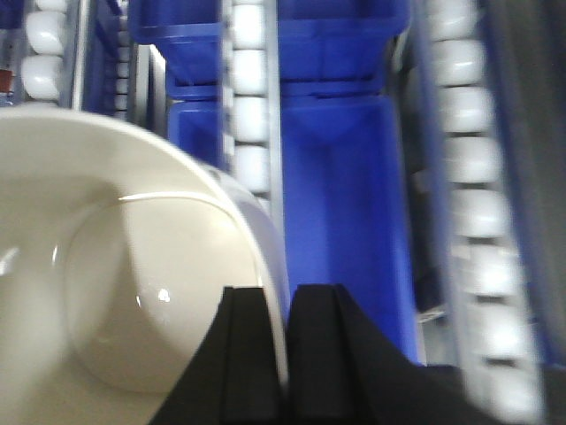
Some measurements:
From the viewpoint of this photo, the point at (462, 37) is 0.290 m away.
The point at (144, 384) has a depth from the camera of 0.167 m.
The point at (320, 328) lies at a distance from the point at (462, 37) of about 0.265 m.
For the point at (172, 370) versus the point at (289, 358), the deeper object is the point at (172, 370).
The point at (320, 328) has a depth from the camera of 0.089 m.
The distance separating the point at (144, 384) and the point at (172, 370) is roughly 0.011 m.
